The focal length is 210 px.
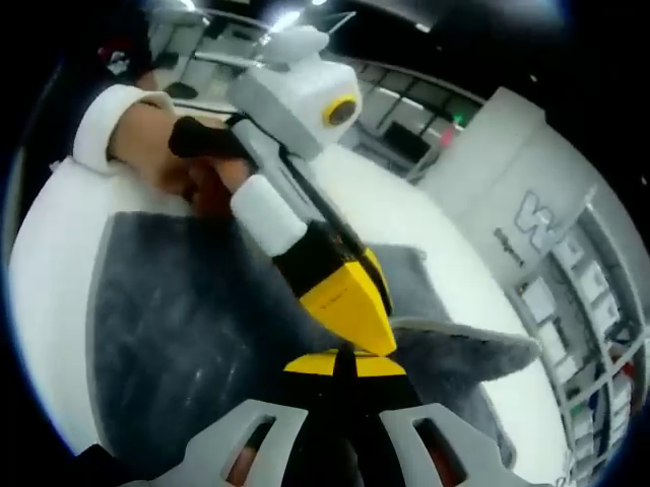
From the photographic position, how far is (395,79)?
132.97 inches

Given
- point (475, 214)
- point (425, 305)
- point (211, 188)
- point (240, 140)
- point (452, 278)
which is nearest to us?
point (240, 140)

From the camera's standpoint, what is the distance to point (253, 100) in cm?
8.7

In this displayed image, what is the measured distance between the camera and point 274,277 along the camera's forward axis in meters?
0.150

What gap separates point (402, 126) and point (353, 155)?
3.048m

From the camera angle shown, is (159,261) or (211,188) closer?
(159,261)

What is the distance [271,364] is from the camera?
105 mm

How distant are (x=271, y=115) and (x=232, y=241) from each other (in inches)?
3.77

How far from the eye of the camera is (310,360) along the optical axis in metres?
0.090

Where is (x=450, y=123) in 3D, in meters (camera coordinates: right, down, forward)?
(1.822, -2.114, 2.724)

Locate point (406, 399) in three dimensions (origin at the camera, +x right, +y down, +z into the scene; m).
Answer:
(0.025, 0.055, 0.064)

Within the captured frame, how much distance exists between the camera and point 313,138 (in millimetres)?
124

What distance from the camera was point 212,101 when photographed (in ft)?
1.188

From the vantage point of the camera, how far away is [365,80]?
3947 mm

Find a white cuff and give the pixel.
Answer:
[102,122]

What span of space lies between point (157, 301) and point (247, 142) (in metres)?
0.097

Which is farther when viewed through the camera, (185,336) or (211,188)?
(211,188)

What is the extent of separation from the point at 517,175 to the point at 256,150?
2.766m
